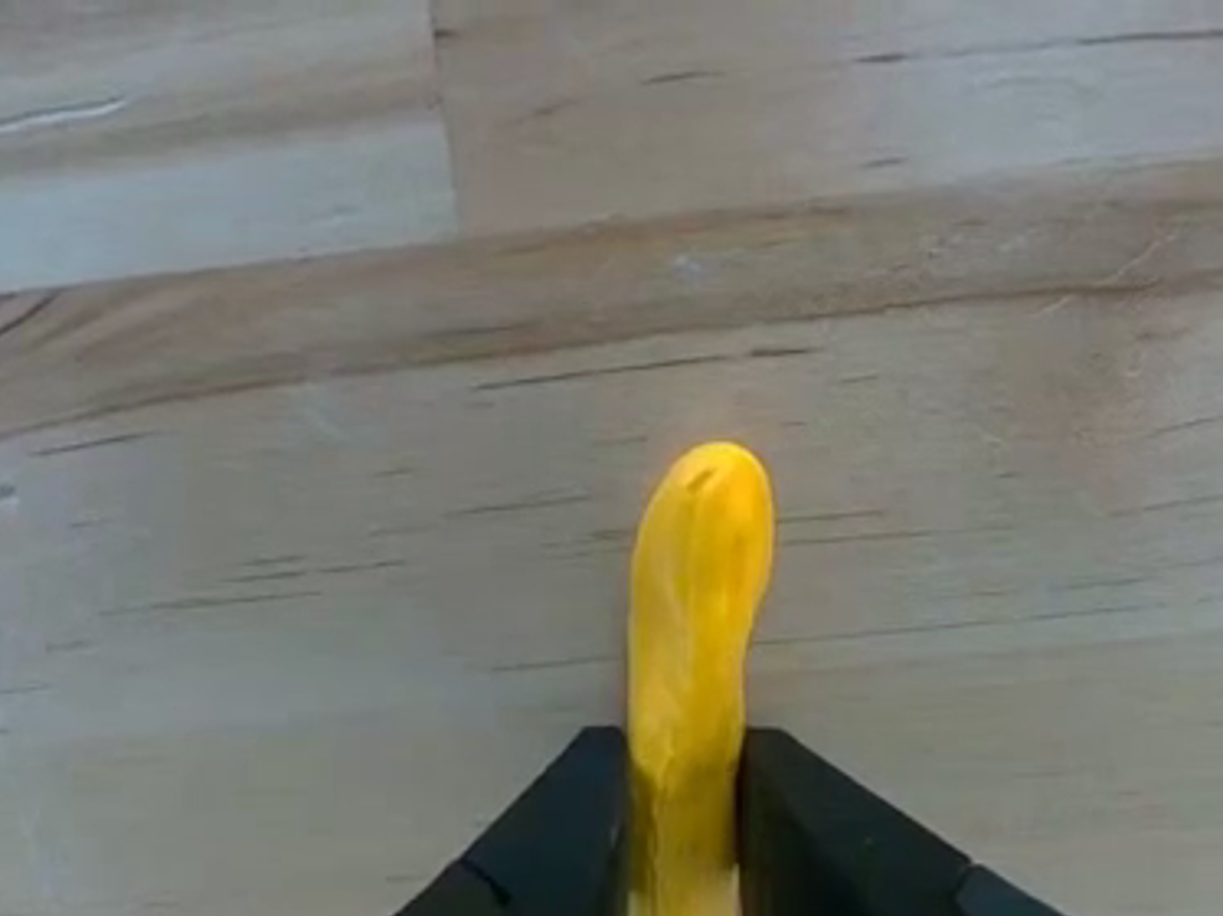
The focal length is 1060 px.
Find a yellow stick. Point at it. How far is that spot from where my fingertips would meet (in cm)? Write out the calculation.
Where the fingertips would meet: pixel (701, 783), depth ≈ 11.0 cm
Yellow stick: pixel (691, 708), depth ≈ 9.8 cm
Ahead = object depth − fingertip depth = 9.8 − 11.0 = -1.2 cm
Right of the fingertips ≈ -0.2 cm
Down from the fingertips ≈ -0.9 cm
Distance = √(ahead² + right² + down²) = √((-1.2)² + (-0.2)² + (-0.9)²) = 1.5 cm
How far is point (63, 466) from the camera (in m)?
0.100
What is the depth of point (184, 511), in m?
0.101
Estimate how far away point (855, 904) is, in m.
0.070
